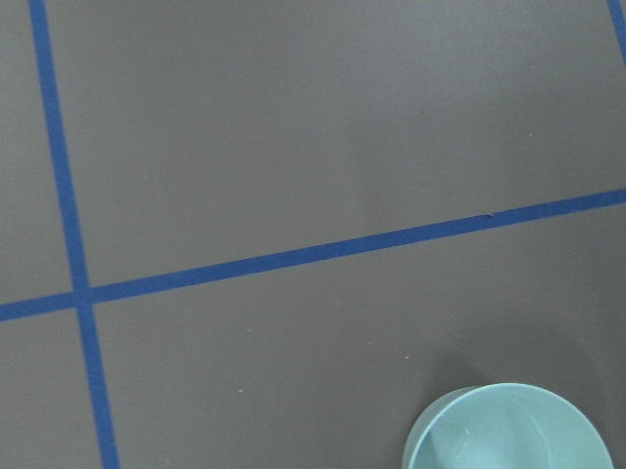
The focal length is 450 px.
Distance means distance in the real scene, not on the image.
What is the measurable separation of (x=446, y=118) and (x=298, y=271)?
14.7 centimetres

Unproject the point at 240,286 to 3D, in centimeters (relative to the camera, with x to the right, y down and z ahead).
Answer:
(-4.7, 3.2, 29.1)

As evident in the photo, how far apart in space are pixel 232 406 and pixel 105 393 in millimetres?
78

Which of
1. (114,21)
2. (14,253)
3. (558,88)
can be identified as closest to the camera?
(14,253)

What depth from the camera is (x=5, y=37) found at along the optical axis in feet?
0.965

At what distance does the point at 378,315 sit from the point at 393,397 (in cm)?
5.3

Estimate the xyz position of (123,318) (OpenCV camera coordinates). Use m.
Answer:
(-0.118, 0.051, 0.283)

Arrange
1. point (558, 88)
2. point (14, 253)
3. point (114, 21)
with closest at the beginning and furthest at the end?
point (14, 253), point (114, 21), point (558, 88)

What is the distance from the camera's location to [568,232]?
313mm

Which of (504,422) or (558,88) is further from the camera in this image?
(558,88)

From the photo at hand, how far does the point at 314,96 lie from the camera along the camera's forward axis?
0.308 m

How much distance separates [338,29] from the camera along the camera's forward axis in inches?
12.37

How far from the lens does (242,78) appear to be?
0.305 m

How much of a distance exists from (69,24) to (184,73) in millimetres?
82

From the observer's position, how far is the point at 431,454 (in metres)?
0.289

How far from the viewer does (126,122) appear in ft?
0.970

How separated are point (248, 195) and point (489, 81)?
0.614ft

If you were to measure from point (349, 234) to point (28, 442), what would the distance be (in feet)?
0.768

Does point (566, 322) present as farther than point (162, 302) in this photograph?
Yes

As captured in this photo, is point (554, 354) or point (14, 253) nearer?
point (14, 253)

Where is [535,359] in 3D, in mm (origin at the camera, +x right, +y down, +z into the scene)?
(148, 82, 303)

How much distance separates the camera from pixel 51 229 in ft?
0.935

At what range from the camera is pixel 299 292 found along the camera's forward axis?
0.964 feet
